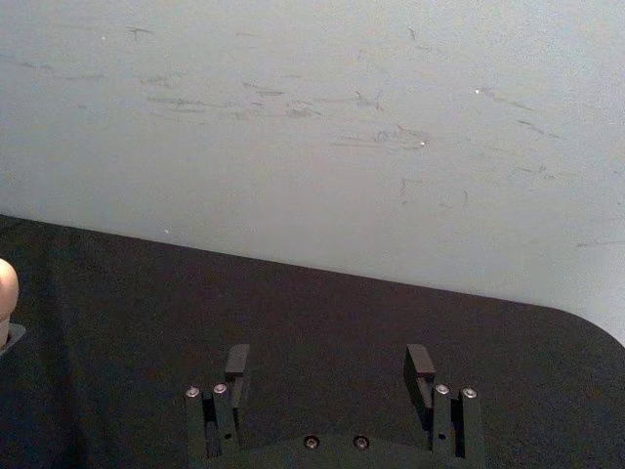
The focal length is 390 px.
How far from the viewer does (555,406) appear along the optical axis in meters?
0.291

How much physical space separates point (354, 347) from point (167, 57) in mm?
314

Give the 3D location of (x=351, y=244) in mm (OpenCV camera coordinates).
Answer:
(44, 11, 418)

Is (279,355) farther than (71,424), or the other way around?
(279,355)

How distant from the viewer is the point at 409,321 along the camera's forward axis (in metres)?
0.360

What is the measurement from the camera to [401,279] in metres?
0.428

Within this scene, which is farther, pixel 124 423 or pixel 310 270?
pixel 310 270

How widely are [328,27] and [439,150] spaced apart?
149 millimetres

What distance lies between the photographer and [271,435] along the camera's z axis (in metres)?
0.244

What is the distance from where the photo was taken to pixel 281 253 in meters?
0.435

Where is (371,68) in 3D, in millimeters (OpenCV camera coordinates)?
(54, -147, 338)

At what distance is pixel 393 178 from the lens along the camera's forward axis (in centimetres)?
37.9

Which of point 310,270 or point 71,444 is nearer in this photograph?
point 71,444

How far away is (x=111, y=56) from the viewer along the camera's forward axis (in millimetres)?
365

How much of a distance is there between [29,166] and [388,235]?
1.342 feet

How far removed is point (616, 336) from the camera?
42.0cm

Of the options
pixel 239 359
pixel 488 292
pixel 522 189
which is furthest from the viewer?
pixel 488 292

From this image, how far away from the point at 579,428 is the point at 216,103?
1.326 feet

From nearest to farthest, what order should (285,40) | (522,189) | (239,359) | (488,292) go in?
(239,359) → (285,40) → (522,189) → (488,292)

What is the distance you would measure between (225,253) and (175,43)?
21.7 cm

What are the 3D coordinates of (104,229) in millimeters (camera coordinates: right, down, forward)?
(-245, -7, 455)

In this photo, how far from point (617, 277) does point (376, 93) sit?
0.312 metres

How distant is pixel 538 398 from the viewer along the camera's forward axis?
29.7 centimetres
